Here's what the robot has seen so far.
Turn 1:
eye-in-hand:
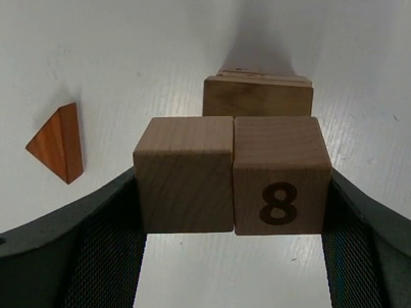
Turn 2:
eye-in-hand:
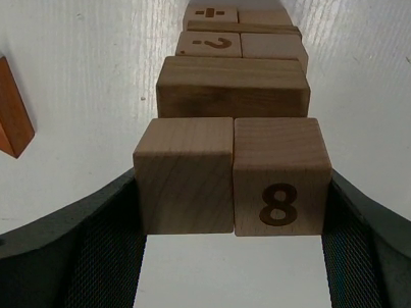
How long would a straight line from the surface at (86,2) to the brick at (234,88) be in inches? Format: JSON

{"value_in": 5}

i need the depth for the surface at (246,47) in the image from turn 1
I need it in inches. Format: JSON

{"value_in": 12}

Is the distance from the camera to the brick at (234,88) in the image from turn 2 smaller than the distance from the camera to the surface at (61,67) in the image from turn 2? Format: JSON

{"value": true}

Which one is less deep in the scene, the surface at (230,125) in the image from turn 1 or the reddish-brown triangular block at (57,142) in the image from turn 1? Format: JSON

{"value": "surface at (230,125) in the image from turn 1"}

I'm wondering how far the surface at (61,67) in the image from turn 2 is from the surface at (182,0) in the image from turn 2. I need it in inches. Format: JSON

{"value_in": 4}

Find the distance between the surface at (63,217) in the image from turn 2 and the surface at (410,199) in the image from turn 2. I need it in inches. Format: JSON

{"value_in": 12}

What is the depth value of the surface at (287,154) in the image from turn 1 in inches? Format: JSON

{"value_in": 5}

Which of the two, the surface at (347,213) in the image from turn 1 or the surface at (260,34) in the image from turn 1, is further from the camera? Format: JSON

{"value": "surface at (260,34) in the image from turn 1"}

